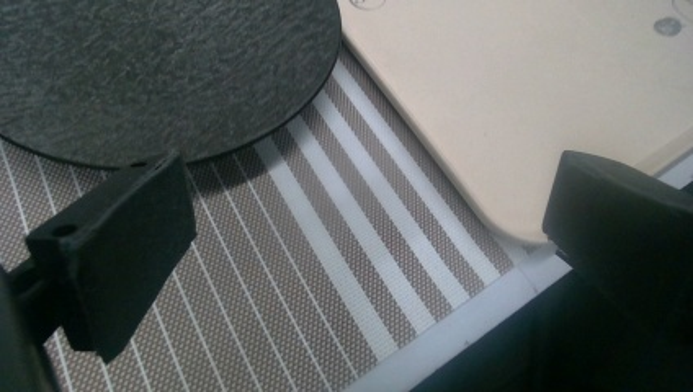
Distance from camera: which is greater, the spot at pixel (291, 267) or the plate at pixel (154, 67)? Tell me briefly.
=> Farther: the plate at pixel (154, 67)
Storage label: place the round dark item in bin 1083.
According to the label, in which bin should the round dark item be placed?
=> The round dark item should be placed in bin 1083.
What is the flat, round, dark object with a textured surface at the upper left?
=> A plate
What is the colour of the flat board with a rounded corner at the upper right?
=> Cream
Depth-wise, the spot at pixel (280, 17) or the spot at pixel (536, 335): which comes first? Tell me briefly.
=> the spot at pixel (536, 335)
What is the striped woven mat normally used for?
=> Protecting a table during meals
